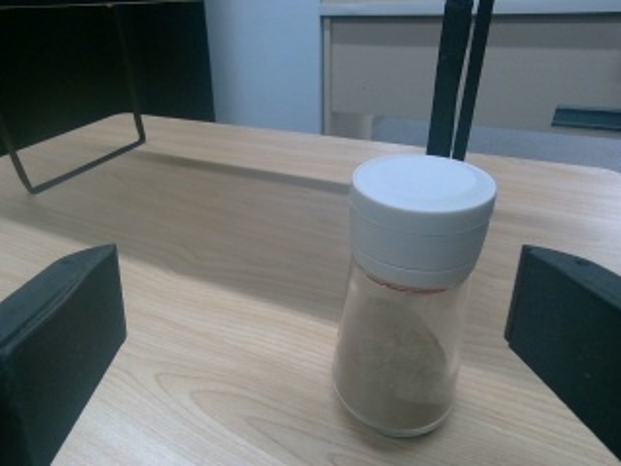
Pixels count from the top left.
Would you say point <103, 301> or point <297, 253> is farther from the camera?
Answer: point <297, 253>
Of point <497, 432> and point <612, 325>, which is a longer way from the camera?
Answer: point <497, 432>
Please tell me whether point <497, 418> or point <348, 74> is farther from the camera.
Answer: point <348, 74>
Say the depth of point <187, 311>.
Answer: 33.7 cm
